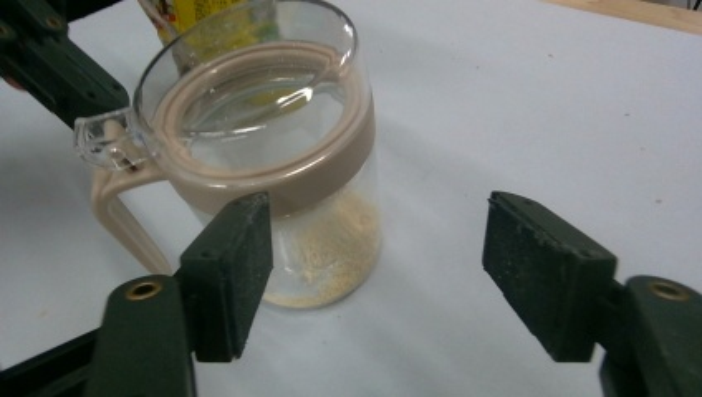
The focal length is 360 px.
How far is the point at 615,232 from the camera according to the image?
18.3 cm

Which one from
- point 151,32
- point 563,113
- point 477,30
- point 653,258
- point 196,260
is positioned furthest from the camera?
point 151,32

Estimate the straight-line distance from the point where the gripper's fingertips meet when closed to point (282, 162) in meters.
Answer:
0.038

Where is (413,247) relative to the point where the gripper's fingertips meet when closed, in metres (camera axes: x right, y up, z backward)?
(0.024, -0.019, -0.078)

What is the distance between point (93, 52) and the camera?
38.2cm

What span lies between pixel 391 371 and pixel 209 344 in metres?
0.106

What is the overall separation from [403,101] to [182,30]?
0.516ft

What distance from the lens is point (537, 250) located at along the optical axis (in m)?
0.078

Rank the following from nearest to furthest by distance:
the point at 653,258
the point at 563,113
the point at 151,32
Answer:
the point at 653,258
the point at 563,113
the point at 151,32

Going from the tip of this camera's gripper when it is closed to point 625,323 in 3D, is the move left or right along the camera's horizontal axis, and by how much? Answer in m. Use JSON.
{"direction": "right", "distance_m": 0.040}

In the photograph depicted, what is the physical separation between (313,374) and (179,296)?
0.370 feet

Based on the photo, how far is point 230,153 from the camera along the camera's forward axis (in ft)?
0.354

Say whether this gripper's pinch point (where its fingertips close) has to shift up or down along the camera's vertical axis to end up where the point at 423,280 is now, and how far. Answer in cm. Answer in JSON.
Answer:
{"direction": "down", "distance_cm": 3.4}

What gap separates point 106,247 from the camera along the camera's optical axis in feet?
0.705

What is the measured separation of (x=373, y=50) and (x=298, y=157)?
23.3cm

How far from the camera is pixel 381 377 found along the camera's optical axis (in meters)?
0.152

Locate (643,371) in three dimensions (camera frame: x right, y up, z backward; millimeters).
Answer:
(45, -26, -54)

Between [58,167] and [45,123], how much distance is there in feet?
0.228

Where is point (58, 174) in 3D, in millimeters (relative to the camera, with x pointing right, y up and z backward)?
(-214, 17, -262)

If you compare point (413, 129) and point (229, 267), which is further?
point (413, 129)

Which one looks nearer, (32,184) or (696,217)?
(696,217)

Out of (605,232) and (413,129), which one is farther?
(413,129)

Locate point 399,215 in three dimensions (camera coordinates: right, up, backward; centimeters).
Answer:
(2.8, -1.0, -20.5)

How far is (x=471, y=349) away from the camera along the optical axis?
15.5 centimetres

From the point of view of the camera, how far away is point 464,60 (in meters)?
0.295

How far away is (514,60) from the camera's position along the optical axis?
0.288m

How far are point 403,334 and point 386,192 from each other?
85mm
